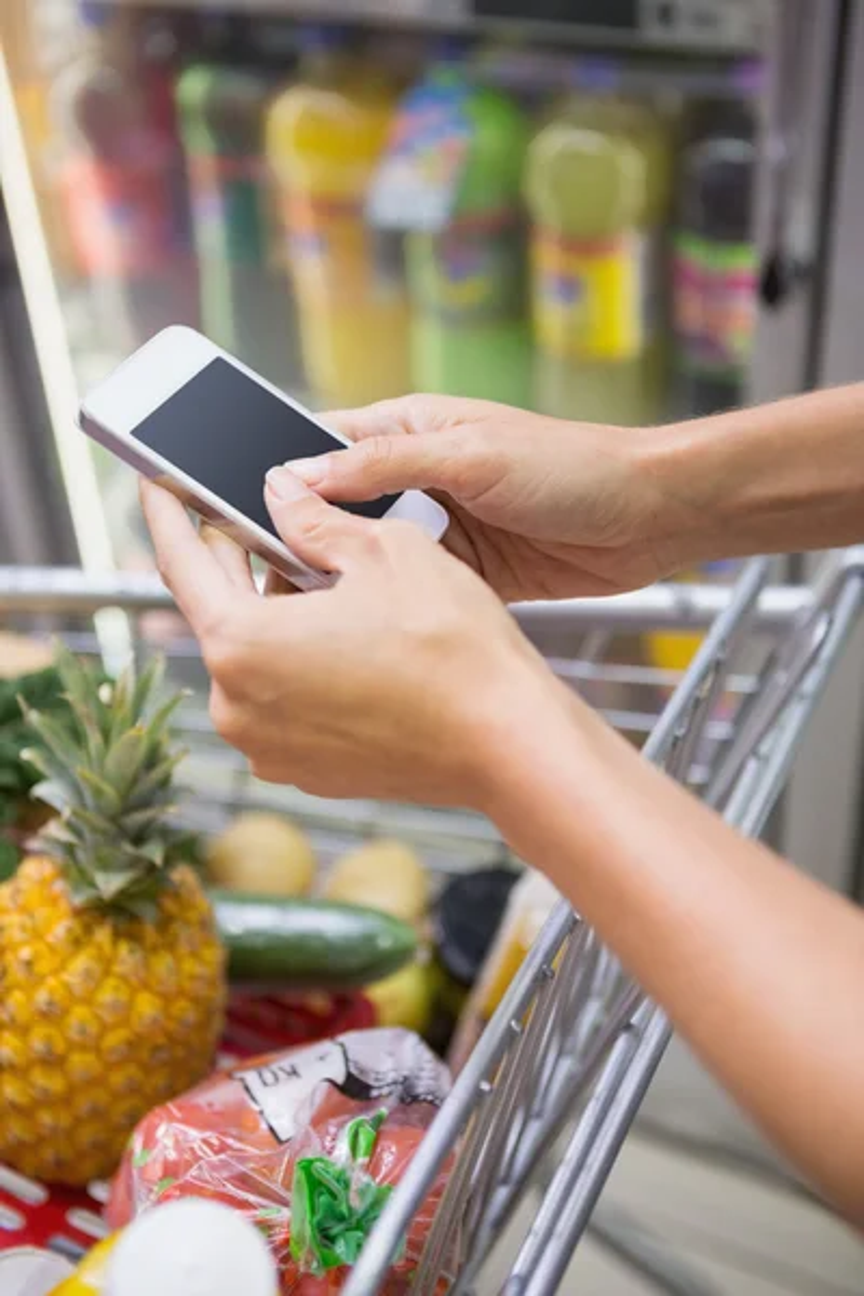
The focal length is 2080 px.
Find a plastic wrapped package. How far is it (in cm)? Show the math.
Pixel: (299, 1152)
Opposite edges: (113, 1186), (428, 1126)
Size in pixels = sqrt((428 - 113)^2 + (1186 - 1126)^2) = 321 px
Real size ≈ 16.7 cm
Distance from the camera = focal length * real size / size in pixels = 2080 * 16.7 / 321 = 108.2 cm
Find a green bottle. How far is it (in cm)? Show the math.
Pixel: (476, 251)
Opposite edges: (459, 52), (471, 394)
Size in pixels = sqrt((471 - 459)^2 + (394 - 52)^2) = 342 px
Real size ≈ 29.1 cm
Distance from the camera = focal length * real size / size in pixels = 2080 * 29.1 / 342 = 177.0 cm
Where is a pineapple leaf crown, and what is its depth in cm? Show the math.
Pixel: (111, 785)
Opposite edges: (100, 675), (122, 910)
Size in pixels = sqrt((122 - 100)^2 + (910 - 675)^2) = 236 px
Real size ≈ 13.1 cm
Distance from the camera = focal length * real size / size in pixels = 2080 * 13.1 / 236 = 115.5 cm
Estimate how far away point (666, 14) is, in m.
1.497
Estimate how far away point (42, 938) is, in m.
1.149
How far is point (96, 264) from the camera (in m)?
1.930
